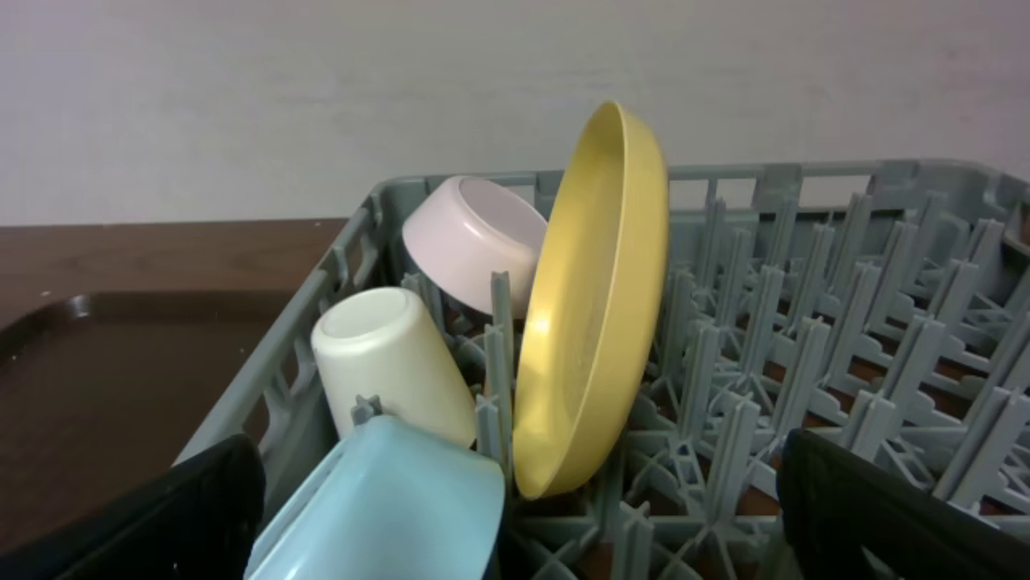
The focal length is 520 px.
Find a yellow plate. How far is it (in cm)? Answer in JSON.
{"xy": [623, 250], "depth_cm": 16.4}
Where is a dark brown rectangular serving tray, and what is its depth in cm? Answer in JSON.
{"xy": [123, 360], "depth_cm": 40.5}
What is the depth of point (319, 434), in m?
0.278
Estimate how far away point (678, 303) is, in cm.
34.2
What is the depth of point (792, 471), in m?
0.091
